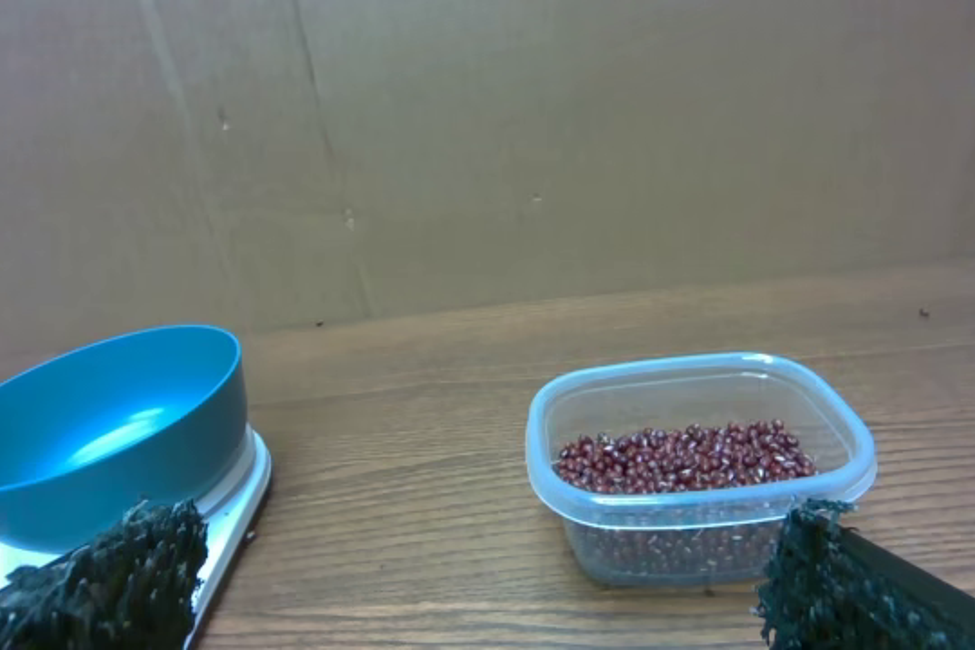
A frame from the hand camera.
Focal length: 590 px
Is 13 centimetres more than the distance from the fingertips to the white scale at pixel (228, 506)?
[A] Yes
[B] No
B
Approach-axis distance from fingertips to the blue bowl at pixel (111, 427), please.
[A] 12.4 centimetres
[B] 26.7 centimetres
B
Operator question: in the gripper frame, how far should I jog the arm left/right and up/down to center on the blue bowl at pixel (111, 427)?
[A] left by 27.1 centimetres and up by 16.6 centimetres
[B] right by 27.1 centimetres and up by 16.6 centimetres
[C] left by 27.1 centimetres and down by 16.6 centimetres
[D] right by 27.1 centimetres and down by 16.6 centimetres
C
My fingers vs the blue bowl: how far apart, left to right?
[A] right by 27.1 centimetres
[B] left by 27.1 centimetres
B
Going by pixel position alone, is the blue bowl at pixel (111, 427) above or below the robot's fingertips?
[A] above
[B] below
A
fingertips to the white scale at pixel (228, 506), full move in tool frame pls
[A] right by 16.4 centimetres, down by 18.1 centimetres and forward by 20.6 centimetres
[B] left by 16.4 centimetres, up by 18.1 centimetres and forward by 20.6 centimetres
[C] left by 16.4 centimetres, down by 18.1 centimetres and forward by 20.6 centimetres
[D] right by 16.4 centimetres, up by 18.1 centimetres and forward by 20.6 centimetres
C
